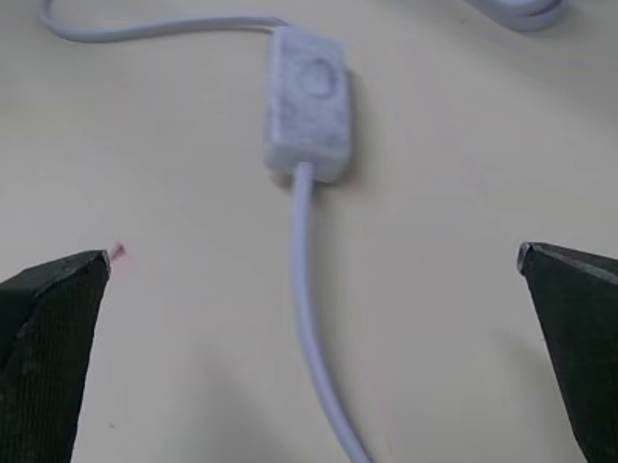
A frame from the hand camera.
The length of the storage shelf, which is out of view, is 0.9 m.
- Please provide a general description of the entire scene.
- A pale, rectangular device with a round button-like feature lies on a light-coloured surface, with a pale cord extending from each end. Two dark gripper fingers are visible at the left and right edges, and part of another pale object appears at the upper right. A small reddish mark is also visible on the surface near the left finger.
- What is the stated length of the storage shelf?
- The stated length of the storage shelf is 0.9 m.
- how far behind the surface at 11,459, depth-wise, is the surface at 438,2? Reply in plain English.
- I'd say 18.3cm.
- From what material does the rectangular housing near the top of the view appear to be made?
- The rectangular housing appears to be made of plastic.
- What distance separates the surface at 169,36 from the camera? Reply in plain English.
- I'd estimate 23.8cm.
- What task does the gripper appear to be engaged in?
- The open gripper appears to be positioned to manipulate or grasp the item lying between its fingers, although the exact task is not certain.
